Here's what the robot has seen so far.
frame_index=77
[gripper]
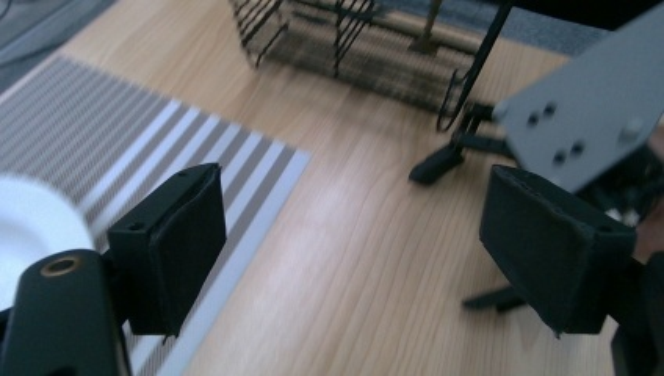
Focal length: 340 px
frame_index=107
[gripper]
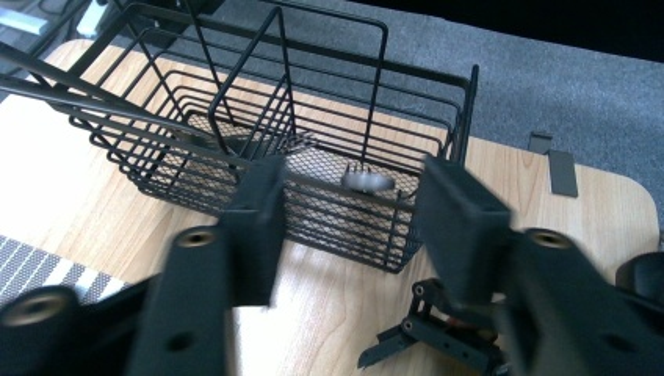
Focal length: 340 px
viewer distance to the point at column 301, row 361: 23cm
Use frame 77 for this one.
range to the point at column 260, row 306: 23cm
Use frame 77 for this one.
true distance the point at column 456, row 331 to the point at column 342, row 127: 18cm
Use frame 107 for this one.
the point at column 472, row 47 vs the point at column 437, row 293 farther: The point at column 472, row 47
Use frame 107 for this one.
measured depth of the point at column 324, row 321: 24cm
